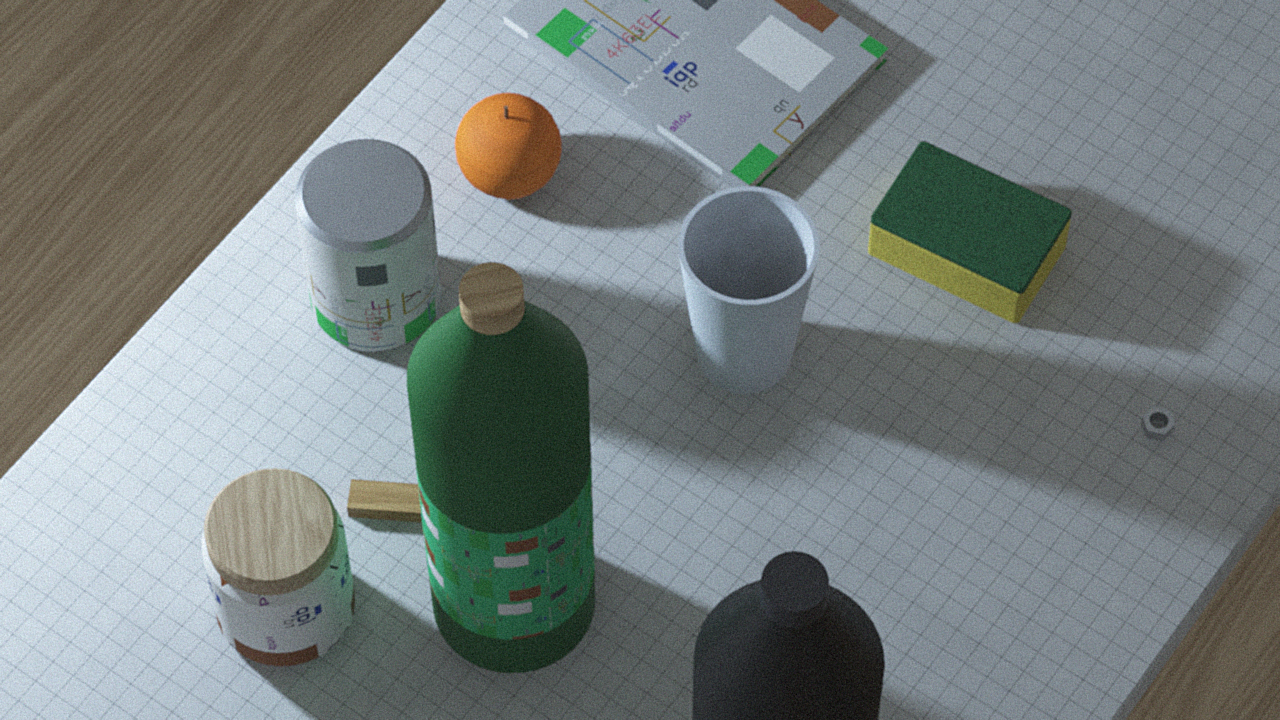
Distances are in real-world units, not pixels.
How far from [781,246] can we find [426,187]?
196 millimetres

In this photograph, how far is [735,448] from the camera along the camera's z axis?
1.950m

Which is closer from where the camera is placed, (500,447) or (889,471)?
(500,447)

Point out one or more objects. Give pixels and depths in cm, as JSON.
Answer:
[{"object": "cup", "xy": [747, 265], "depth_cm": 195.6}, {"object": "book", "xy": [710, 70], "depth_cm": 206.8}]

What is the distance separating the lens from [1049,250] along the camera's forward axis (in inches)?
77.75

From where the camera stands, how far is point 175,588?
1906mm

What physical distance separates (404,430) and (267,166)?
112.8cm

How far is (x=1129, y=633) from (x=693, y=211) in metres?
0.325

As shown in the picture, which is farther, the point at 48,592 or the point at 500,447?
the point at 48,592

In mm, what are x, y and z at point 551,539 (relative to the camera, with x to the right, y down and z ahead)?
(-44, 90, 1766)

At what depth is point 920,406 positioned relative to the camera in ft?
6.442

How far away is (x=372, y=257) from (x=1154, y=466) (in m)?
0.444

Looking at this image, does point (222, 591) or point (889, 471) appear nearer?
point (222, 591)

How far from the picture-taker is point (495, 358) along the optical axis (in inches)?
65.07

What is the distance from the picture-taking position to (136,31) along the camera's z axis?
123.02 inches

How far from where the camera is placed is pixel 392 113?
2.069 meters

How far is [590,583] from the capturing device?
6.093 ft

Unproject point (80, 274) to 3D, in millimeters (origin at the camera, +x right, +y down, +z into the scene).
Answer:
(-474, -72, 2992)
